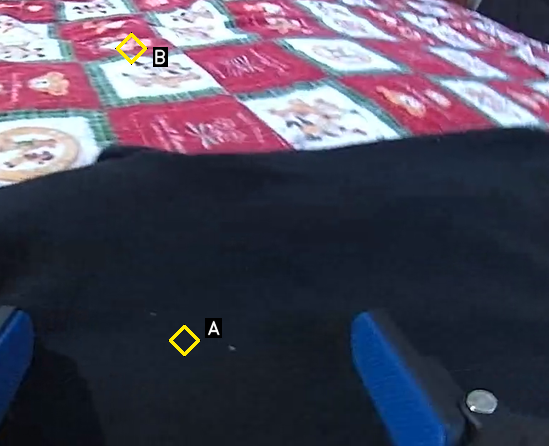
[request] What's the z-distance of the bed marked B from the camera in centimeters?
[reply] Approx. 33 centimetres.
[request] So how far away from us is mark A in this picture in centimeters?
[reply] Approx. 12 centimetres.
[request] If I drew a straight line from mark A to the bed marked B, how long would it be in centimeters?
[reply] Approx. 29 centimetres.
